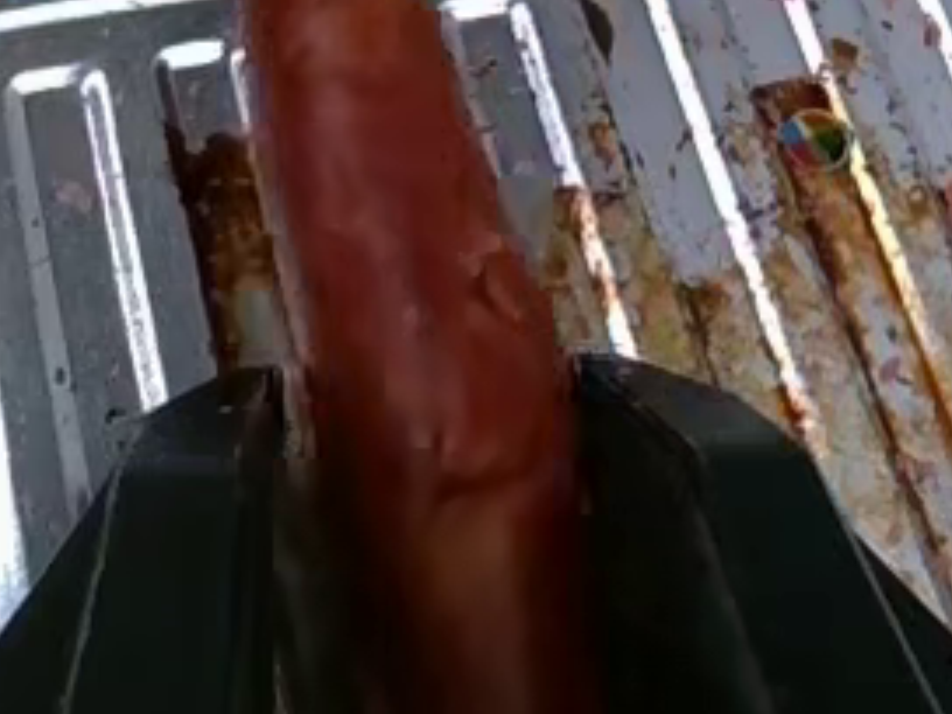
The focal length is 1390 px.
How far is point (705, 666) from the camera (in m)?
0.067
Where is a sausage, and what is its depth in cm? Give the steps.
Position in the image: (435, 379)
Edges: (314, 482), (572, 435)
Span in the image = sqrt((572 - 314)^2 + (482 - 435)^2) = 262 px
Physical span: about 1.7 cm
Distance from the camera = focal length * physical span / span in the image = 1390 * 1.7 / 262 = 9.0 cm
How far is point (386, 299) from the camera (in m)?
0.088
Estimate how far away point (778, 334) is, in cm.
11.2
